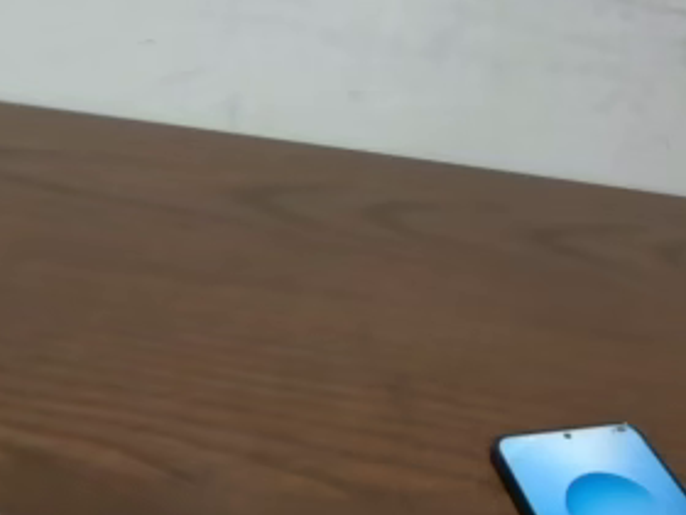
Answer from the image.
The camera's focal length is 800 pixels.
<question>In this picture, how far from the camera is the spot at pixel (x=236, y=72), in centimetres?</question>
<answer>59</answer>
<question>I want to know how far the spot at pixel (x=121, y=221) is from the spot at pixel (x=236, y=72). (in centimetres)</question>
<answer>18</answer>
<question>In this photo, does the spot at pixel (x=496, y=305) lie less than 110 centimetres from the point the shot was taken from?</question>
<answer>Yes</answer>
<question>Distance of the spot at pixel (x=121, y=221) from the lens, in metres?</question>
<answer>0.47</answer>
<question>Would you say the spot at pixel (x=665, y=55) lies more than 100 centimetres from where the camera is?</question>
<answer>No</answer>
